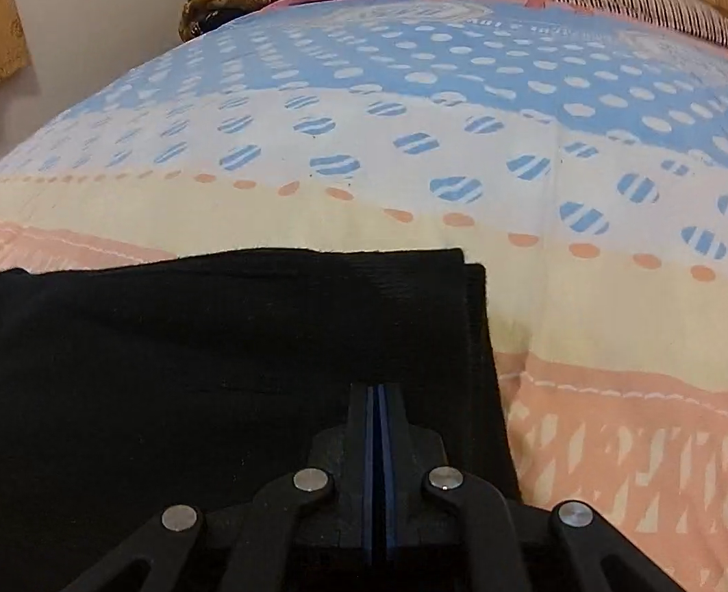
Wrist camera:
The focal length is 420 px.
Out of the spot at column 74, row 199 and the spot at column 693, row 404, which one is the farther away?
Answer:
the spot at column 74, row 199
Of the spot at column 334, row 3 and the spot at column 198, row 166, is the latter farther from the camera? True or false?
Answer:
false
Who is nearer to the camera, the spot at column 298, row 154 or the spot at column 296, row 402?
Answer:
the spot at column 296, row 402
Is distance camera to the spot at column 544, row 104 smaller than 61 cm? True or false?
Answer:
true
